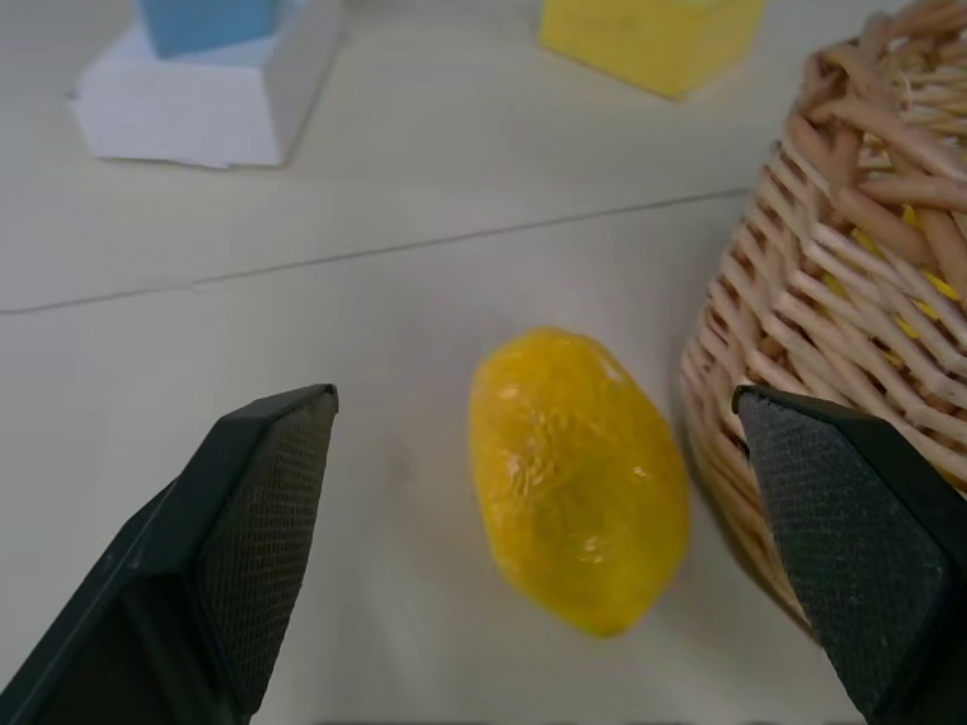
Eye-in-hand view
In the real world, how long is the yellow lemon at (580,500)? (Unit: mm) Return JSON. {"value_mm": 71}
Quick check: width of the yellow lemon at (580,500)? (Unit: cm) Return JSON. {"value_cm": 4.7}
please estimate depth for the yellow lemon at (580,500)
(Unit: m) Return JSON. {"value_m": 0.126}
